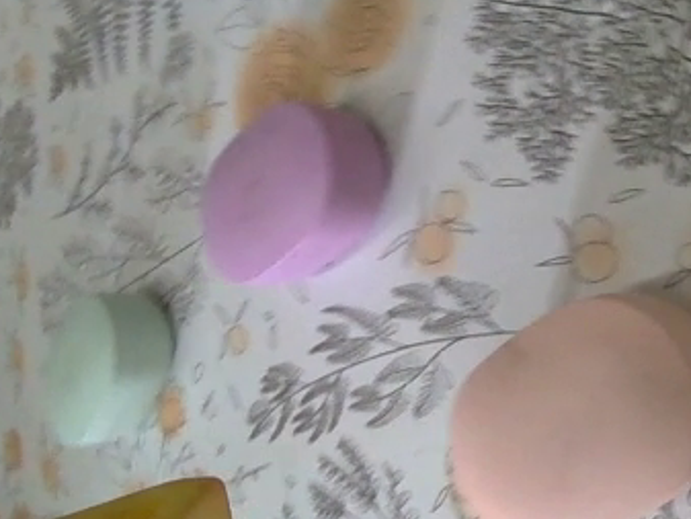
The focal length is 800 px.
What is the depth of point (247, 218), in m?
0.214
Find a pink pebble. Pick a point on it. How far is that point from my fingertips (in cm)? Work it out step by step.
Where the fingertips would meet: pixel (473, 515), depth ≈ 9.3 cm
Pink pebble: pixel (593, 417), depth ≈ 14.5 cm
Ahead = object depth - fingertip depth = 14.5 - 9.3 = 5.2 cm
Right of the fingertips ≈ 2.2 cm
Down from the fingertips ≈ 0.2 cm
Distance = √(ahead² + right² + down²) = √(5.2² + 2.2² + 0.2²) = 5.6 cm
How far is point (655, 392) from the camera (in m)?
0.139
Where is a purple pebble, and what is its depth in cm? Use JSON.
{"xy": [294, 195], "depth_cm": 20.3}
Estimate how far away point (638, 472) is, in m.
0.140
